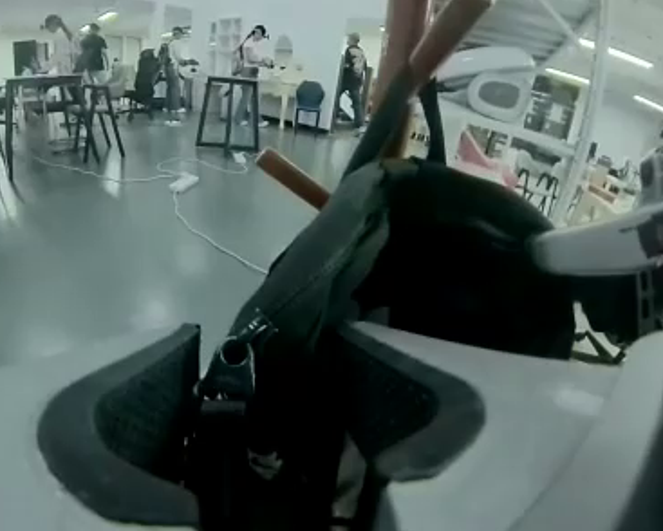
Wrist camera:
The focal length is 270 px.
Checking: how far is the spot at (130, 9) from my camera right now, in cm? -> 263.5 cm.
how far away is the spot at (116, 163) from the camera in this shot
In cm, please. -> 160.1 cm.
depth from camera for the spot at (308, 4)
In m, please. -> 3.088 m.
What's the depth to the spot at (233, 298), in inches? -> 38.3 in.
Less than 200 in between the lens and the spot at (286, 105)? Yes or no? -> Yes.
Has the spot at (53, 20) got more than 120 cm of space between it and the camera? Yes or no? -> Yes.
